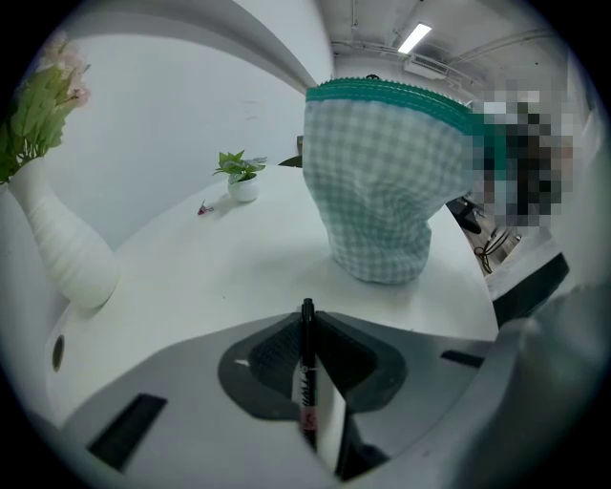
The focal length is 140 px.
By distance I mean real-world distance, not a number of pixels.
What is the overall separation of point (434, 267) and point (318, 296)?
153 mm

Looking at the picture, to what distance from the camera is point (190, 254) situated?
0.16m

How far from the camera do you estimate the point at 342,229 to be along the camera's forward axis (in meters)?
0.12

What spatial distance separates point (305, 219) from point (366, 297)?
0.446ft

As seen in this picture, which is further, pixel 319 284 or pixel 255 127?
pixel 255 127

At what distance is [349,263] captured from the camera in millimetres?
135

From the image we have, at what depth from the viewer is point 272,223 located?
0.20m

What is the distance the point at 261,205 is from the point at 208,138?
0.55m

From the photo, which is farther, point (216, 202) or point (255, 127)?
point (255, 127)

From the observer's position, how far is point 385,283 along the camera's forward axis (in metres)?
0.13

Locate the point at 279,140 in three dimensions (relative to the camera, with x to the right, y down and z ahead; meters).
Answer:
(-0.220, -0.898, 1.082)

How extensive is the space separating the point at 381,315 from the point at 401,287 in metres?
0.04

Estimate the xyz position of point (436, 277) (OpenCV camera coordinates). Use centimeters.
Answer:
(15.6, 3.8, 13.4)

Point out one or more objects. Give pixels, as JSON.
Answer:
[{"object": "slim black marker pen", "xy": [306, 382]}, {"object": "green-checked fabric pouch", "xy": [388, 190]}]

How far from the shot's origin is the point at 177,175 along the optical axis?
38.0cm

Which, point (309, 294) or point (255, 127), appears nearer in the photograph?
point (309, 294)

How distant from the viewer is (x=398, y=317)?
0.11m

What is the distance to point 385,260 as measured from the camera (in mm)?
122
